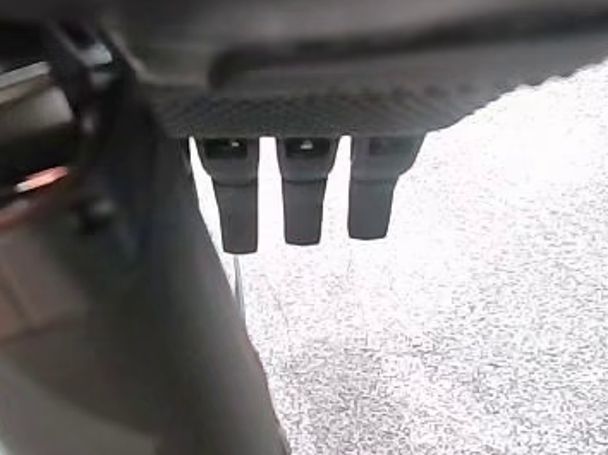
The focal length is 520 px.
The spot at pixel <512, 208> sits 0.660 m from the camera.
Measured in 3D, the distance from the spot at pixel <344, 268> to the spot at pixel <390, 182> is 0.539 m.
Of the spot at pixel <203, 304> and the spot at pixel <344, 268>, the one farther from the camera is the spot at pixel <344, 268>.
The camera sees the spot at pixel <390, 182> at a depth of 0.128 m.
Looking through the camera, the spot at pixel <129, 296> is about 0.062 m away.
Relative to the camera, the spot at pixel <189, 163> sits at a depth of 0.075 m.
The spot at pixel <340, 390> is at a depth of 0.604 m.
